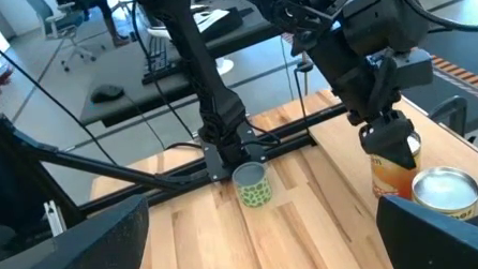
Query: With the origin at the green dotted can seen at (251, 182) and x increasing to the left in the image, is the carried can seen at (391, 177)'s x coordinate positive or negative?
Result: negative
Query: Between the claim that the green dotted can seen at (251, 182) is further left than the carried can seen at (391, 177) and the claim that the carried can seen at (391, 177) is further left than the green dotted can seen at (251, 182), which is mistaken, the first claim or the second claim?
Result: the second claim
